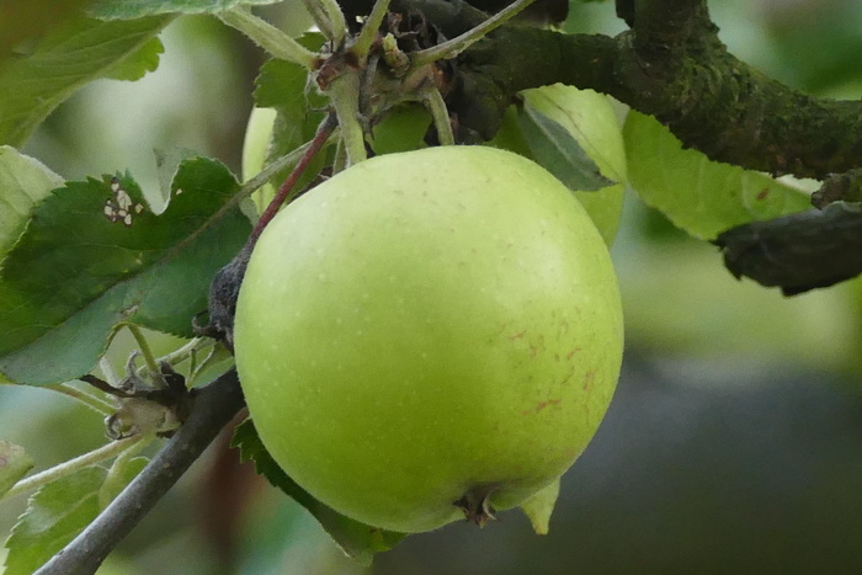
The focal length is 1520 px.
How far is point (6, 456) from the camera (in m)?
0.321
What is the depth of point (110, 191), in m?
0.323
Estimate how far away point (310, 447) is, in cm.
27.5
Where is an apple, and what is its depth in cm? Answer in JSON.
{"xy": [430, 335], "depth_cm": 26.2}
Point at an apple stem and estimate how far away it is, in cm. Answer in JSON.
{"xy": [296, 174], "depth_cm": 30.5}
